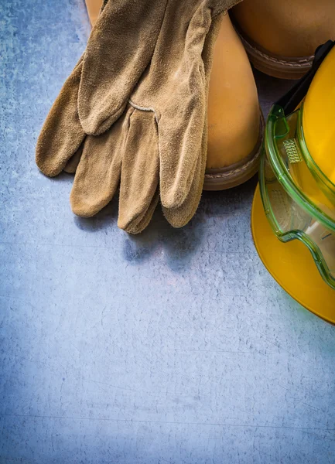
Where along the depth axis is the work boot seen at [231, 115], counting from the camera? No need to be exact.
From the viewpoint of this photo, the work boot seen at [231, 115] is 23 inches away.
